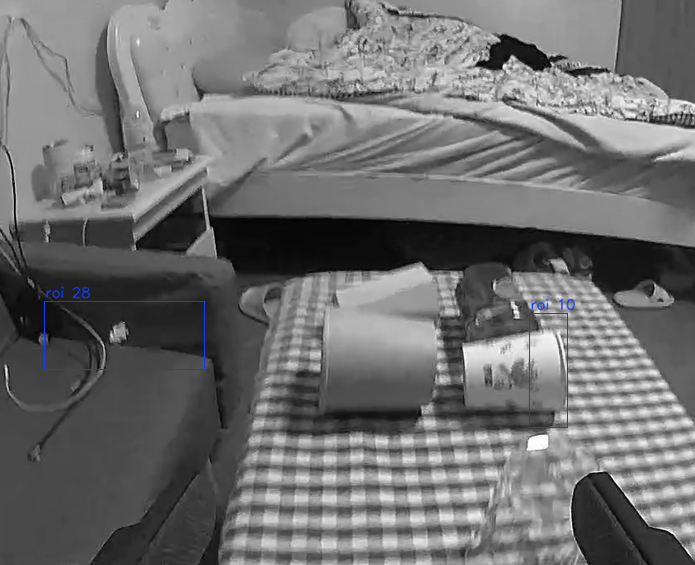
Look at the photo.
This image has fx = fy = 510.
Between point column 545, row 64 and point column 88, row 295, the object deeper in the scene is point column 545, row 64.
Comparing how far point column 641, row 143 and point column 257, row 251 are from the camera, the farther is point column 257, row 251.
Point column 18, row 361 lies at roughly 0.8 m from the camera.
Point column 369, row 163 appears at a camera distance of 1.5 m.
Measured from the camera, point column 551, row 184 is 1.4 m away.
